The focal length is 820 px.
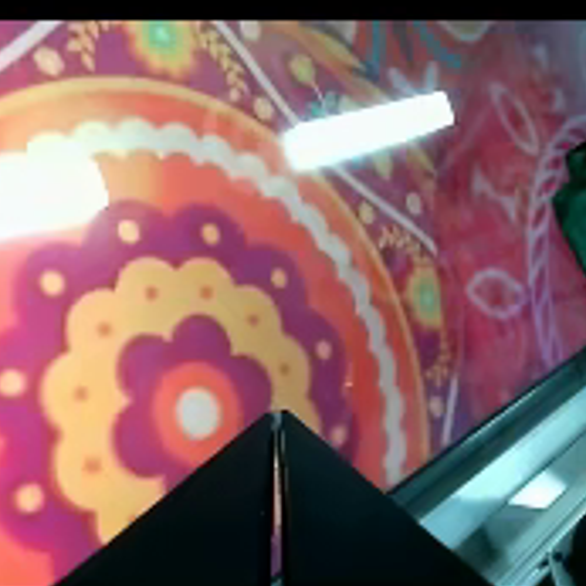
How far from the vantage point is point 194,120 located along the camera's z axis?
1.930ft

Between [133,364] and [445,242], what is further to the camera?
[445,242]

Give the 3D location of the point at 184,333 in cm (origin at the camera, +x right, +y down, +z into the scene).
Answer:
(-7.4, 2.8, 55.0)

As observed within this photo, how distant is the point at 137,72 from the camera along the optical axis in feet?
1.846

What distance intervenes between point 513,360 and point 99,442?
0.461 meters

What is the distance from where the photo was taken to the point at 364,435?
0.656 meters

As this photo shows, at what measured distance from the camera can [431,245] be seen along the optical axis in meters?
0.747

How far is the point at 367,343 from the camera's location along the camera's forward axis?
66.9 cm

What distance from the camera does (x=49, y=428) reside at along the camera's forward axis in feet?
1.557

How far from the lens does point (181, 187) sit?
0.569 metres

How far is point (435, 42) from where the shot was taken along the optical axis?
80.3 cm

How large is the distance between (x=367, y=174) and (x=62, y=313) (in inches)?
12.36

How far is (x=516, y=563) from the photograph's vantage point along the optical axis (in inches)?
28.89

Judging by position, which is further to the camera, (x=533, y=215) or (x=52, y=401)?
(x=533, y=215)

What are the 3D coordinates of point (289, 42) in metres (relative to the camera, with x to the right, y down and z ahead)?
(-0.003, -0.204, 0.667)

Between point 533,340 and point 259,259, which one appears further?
point 533,340

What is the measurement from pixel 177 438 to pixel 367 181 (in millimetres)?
291

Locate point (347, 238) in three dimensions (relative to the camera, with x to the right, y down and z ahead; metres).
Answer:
(0.044, -0.045, 0.673)

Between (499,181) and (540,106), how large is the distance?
13.7cm

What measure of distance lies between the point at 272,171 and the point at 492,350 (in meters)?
0.301

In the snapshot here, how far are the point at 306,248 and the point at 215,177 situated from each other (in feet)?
0.316
